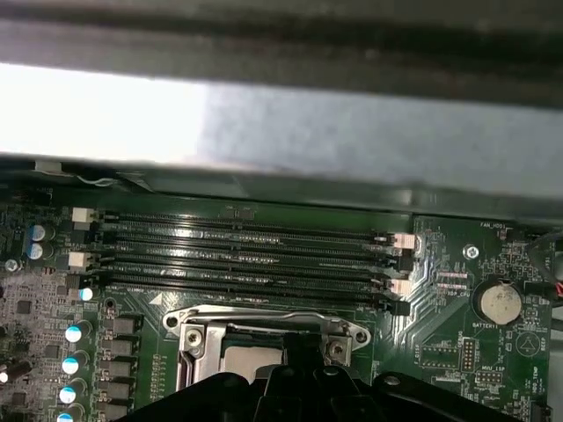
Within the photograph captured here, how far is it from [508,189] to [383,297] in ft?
0.322

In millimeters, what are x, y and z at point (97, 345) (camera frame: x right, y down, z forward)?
(-90, 65, 171)

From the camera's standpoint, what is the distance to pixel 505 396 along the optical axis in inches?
6.80

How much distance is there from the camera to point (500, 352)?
0.173 meters

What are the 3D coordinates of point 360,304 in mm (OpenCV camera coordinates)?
(40, 44, 172)

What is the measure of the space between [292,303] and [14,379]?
0.138m

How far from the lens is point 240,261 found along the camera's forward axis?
17.2cm

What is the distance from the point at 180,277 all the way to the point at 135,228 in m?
0.033

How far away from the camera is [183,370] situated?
0.167 m

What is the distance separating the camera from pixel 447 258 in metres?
0.175

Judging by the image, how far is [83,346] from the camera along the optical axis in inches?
6.73

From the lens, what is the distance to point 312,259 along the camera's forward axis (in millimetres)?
172

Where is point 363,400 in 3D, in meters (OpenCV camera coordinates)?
(0.022, 0.049, 0.092)

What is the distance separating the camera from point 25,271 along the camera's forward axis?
6.80 inches

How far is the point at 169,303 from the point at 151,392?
45mm

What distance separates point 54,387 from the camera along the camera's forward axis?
0.171m

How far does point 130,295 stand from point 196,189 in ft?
0.206

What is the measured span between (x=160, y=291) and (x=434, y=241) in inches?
5.47
